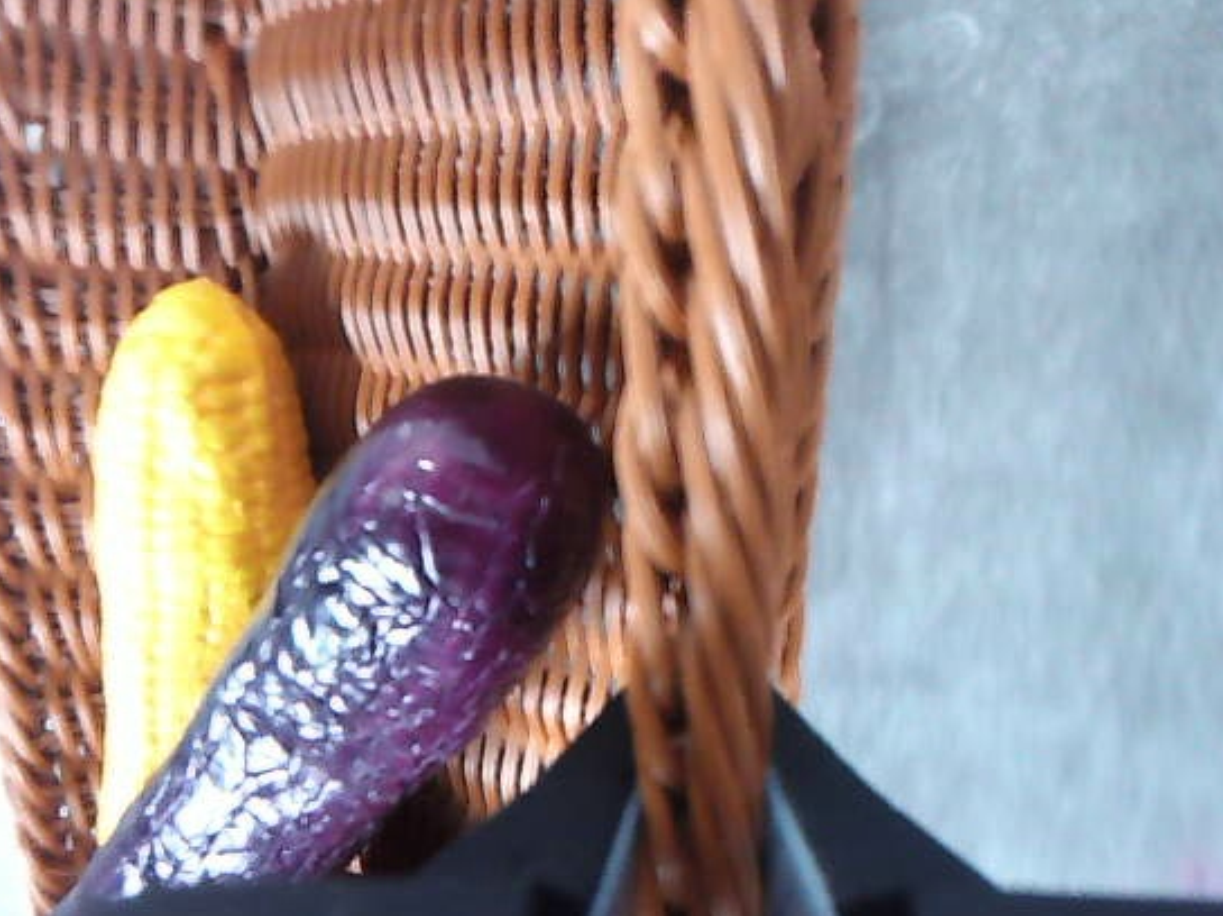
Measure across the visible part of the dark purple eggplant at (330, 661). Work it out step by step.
Actual size ≈ 3.4 cm
Edges: (258, 616), (464, 744)
Size in pixels = √((464 − 258)² + (744 − 616)²) = 243 px
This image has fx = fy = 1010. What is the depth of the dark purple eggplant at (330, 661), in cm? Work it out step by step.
Distance from the camera = focal length × actual size / size in pixels = 1010 × 3.4 / 243 = 14.1 cm
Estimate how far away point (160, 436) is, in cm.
18.1
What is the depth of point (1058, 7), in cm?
20.2
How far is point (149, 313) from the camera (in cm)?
18.5
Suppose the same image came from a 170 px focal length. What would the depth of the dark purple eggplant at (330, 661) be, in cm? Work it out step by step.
Distance from the camera = focal length × actual size / size in pixels = 170 × 3.4 / 243 = 2.4 cm
